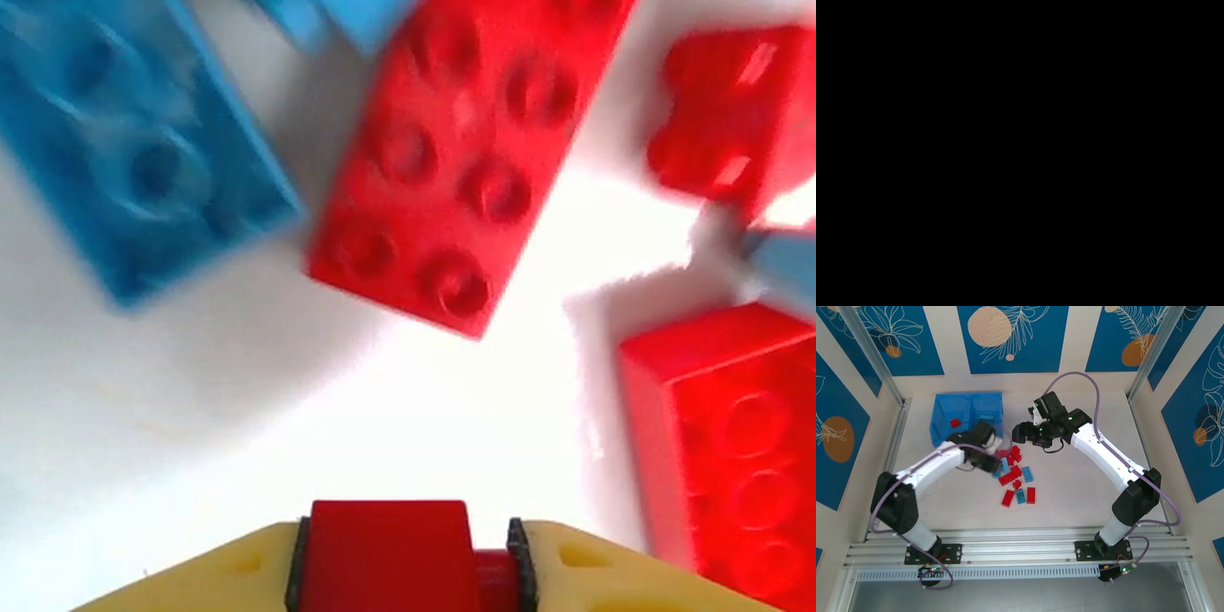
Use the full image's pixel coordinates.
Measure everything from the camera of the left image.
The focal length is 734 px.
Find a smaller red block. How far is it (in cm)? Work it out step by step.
Position in the image: (765, 125)
Edge pixels: (752, 226), (793, 25)
Size in the image = √((793 − 752)² + (226 − 25)²) = 205 px
True size ≈ 2.9 cm
Distance = focal length × true size ÷ size in the image = 734 × 2.9 ÷ 205 = 10.4 cm
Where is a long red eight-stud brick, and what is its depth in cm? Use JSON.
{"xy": [485, 125], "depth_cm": 11.0}
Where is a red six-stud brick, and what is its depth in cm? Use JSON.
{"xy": [746, 449], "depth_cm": 13.2}
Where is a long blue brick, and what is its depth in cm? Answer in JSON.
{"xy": [69, 90], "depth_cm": 10.0}
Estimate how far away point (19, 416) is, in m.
0.132
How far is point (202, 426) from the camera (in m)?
0.138
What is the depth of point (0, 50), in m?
0.098
